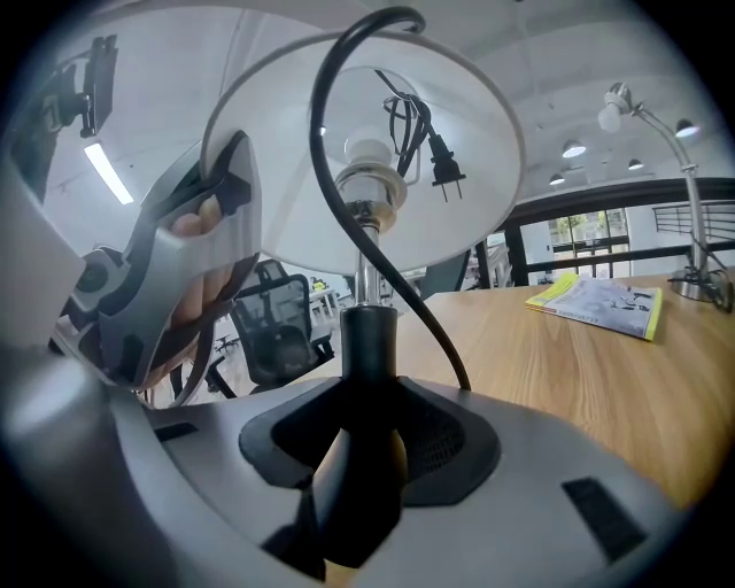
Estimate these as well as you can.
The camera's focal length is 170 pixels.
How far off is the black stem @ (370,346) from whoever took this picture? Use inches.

approx. 3.7 in

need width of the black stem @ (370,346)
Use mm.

approx. 31 mm

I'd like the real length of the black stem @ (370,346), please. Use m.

approx. 0.046 m

